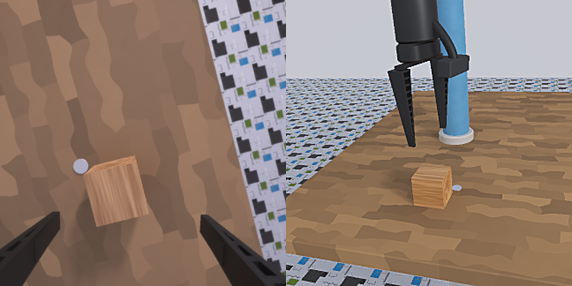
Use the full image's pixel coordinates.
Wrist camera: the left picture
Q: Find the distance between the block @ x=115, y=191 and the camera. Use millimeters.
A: 186
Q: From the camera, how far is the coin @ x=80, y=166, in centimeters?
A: 23.6
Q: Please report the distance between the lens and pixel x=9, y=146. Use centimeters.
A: 23.0
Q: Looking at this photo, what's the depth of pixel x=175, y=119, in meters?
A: 0.244
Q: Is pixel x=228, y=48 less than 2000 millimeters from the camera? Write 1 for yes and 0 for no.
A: 1
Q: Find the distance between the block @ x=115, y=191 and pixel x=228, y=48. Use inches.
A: 48.7
